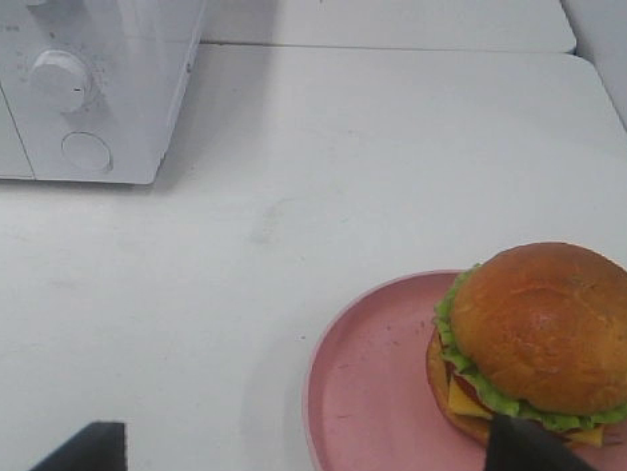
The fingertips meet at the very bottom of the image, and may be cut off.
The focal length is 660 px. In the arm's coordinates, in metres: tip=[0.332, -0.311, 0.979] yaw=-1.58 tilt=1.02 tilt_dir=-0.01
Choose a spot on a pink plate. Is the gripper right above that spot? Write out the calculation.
Pink plate: pixel (379, 455)
Going straight down, the gripper lands: below the picture
Error right in the picture: about 0.050 m
Error up in the picture: about 0.110 m
Picture right, in the arm's axes = (cos(yaw), sin(yaw)) = (cos(-1.58), sin(-1.58)) = (-0.009, -1.000)
Picture up, in the arm's axes = (-sin(yaw), cos(yaw)) = (1.000, -0.009)
Move = error right * picture right + error up * picture up = 0.050 * (-0.009, -1.000) + 0.110 * (1.000, -0.009) = (0.110, -0.051) m
Goal = tip + move = (0.332, -0.311) + (0.110, -0.051) = (0.442, -0.362) m
Distance to move = sqrt(0.110^2 + (-0.051)^2) = 0.121 m
Lined up (within 0.02 m)? 0.121 >= 0.02, so no
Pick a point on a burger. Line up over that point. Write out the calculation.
Burger: pixel (546, 340)
Going straight down, the gripper lands: below the picture
Error right in the picture: about 0.124 m
Error up in the picture: about 0.133 m
Picture right, in the arm's axes = (cos(yaw), sin(yaw)) = (cos(-1.58), sin(-1.58)) = (-0.009, -1.000)
Picture up, in the arm's axes = (-sin(yaw), cos(yaw)) = (1.000, -0.009)
Move = error right * picture right + error up * picture up = 0.124 * (-0.009, -1.000) + 0.133 * (1.000, -0.009) = (0.132, -0.125) m
Goal = tip + move = (0.332, -0.311) + (0.132, -0.125) = (0.464, -0.436) m
Distance to move = sqrt(0.132^2 + (-0.125)^2) = 0.182 m
Already lined up (within 0.02 m)? 0.182 >= 0.02, so no
